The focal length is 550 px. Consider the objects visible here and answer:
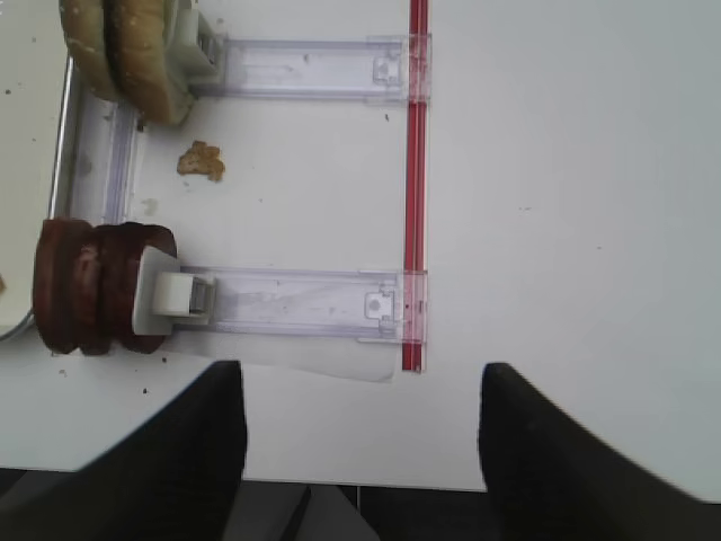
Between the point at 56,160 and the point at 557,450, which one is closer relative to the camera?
the point at 557,450

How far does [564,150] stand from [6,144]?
0.308 m

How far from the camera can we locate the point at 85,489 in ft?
0.235

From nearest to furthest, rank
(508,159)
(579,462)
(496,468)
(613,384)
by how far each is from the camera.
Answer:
(579,462) → (496,468) → (613,384) → (508,159)

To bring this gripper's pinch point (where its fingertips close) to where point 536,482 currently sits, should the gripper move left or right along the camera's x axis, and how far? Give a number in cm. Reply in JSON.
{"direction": "right", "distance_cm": 2.7}

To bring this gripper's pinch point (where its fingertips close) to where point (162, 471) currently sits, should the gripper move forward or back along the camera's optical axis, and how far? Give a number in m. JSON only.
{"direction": "back", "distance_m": 0.043}

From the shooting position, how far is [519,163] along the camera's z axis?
299 millimetres

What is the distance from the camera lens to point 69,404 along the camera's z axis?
286mm

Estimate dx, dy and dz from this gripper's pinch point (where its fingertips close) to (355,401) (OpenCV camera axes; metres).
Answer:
(-0.004, 0.043, 0.163)

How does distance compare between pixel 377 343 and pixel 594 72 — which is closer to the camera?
pixel 377 343

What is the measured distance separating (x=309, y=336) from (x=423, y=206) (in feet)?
0.302

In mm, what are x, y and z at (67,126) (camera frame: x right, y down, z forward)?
(-159, -68, 297)

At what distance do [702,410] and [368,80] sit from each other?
24.4cm

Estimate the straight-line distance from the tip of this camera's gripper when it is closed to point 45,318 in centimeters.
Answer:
17.0

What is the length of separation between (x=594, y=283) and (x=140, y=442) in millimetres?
255

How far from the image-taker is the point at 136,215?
0.301 m

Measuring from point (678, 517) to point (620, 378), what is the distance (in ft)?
0.775

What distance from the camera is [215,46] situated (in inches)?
11.70

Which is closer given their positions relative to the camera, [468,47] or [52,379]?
[52,379]

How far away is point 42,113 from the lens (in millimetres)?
311

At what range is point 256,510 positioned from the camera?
0.279 metres

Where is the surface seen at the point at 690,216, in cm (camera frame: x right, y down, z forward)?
(17.2, -1.9, 29.2)

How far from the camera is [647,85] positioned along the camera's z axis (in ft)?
0.999

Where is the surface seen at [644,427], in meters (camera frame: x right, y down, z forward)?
(0.140, 0.087, 0.276)

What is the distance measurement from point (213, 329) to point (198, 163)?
0.091m

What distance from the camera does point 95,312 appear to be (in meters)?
0.237

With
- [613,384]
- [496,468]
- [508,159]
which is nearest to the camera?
[496,468]
